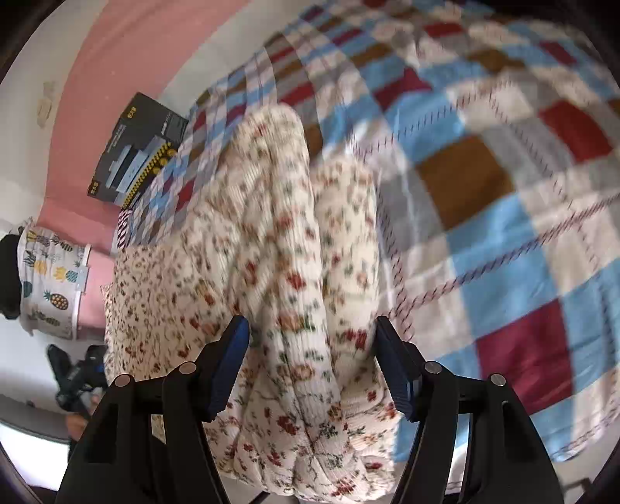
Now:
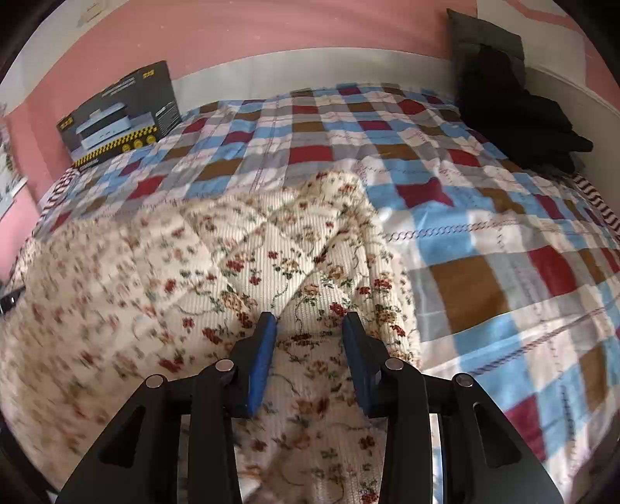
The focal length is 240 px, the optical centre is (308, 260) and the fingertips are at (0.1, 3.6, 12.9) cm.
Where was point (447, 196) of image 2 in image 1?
[424, 80]
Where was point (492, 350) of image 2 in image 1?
[494, 244]
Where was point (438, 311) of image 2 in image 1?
[427, 212]
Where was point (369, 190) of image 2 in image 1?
[348, 110]
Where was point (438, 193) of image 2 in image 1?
[414, 81]
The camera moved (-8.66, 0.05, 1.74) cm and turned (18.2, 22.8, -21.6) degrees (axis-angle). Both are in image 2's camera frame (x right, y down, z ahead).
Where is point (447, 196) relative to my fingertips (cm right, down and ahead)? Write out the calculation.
Match in image 1: (424, 80)
Lens distortion: too large to triangulate
Depth ≈ 25.4 cm
Right of the camera ≈ 17.3 cm
Down from the camera ≈ -8.0 cm
From the fingertips = (right, down, depth) − fingertips = (17.3, -8.0, 25.4) − (0.1, 3.6, 12.9) = (17.2, -11.6, 12.5) cm
Would the fingertips close on that exact spot? no
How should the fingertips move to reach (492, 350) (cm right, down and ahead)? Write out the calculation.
Match in image 1: (494, 244)
Lens distortion: too large to triangulate
Depth ≈ 13.5 cm
Right of the camera ≈ 14.3 cm
Down from the camera ≈ 7.0 cm
From the fingertips = (right, down, depth) − fingertips = (14.3, 7.0, 13.5) − (0.1, 3.6, 12.9) = (14.2, 3.4, 0.6) cm
Would the fingertips close on that exact spot? no
